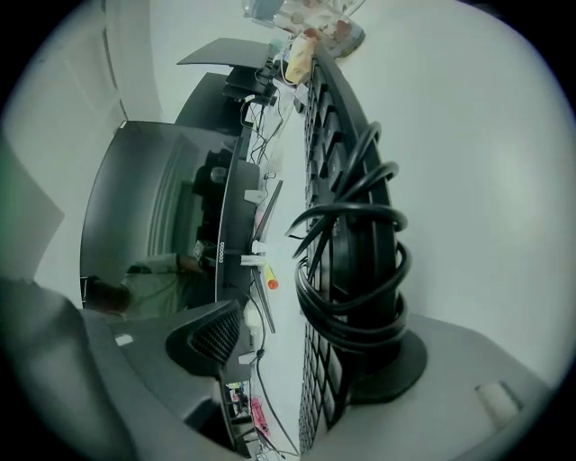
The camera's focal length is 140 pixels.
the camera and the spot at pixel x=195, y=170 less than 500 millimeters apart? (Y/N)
Y
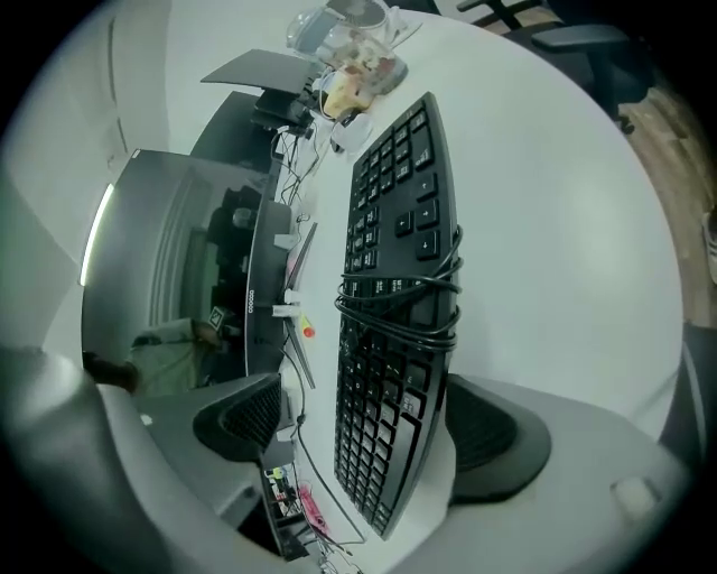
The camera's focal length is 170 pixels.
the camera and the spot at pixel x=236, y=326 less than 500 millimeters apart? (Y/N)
Y
